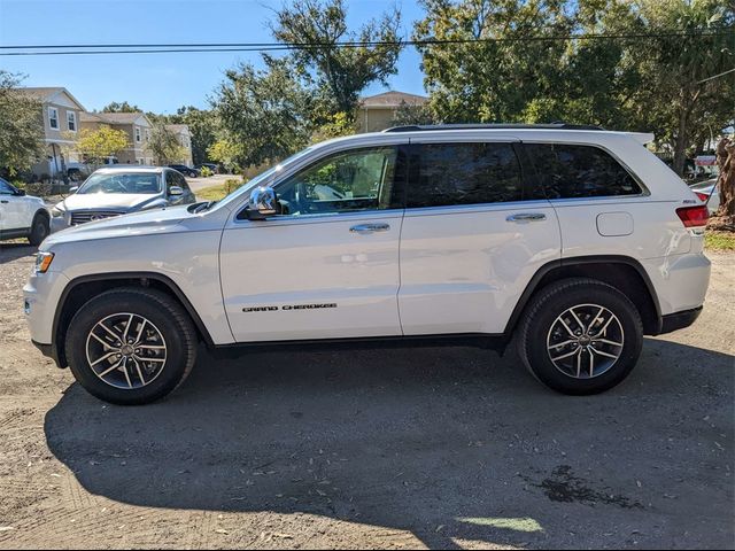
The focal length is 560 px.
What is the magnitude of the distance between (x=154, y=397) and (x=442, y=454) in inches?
84.6

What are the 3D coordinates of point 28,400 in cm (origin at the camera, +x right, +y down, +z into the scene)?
(-262, 96, 429)

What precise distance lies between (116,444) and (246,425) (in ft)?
2.71

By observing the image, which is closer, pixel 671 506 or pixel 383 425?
pixel 671 506

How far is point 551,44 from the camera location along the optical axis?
907 inches

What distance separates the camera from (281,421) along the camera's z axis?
3.88 m

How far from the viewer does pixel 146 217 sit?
4.30m

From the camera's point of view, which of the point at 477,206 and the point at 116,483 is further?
the point at 477,206

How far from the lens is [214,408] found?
4.10 m

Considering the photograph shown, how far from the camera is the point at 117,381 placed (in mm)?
4090

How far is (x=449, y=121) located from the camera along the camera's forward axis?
2512 cm

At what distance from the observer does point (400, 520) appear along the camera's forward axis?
2797 mm

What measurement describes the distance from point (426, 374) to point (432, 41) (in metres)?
22.5

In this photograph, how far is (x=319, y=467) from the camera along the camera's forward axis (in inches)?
130

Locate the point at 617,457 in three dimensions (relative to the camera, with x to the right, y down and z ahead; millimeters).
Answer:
(1508, 1099, 3355)

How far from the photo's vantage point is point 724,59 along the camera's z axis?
23.0 m

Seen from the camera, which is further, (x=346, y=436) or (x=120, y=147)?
(x=120, y=147)

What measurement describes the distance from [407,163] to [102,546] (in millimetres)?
2999

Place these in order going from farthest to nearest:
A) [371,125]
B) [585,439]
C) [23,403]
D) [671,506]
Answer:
[371,125] → [23,403] → [585,439] → [671,506]

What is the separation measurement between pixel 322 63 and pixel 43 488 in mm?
29263

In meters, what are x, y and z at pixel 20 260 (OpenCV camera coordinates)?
(-6.64, -0.30, 10.62)

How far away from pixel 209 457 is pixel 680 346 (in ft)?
14.3

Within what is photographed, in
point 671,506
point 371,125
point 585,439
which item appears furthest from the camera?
point 371,125
